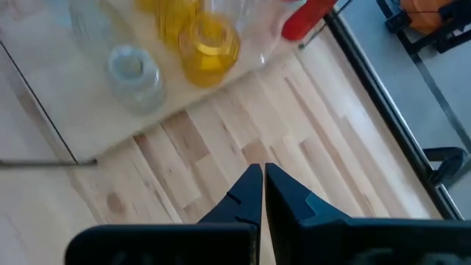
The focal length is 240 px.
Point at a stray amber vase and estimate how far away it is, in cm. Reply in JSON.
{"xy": [210, 40], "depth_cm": 25.6}
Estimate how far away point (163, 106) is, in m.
0.329
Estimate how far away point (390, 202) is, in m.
0.440
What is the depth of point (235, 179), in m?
0.381
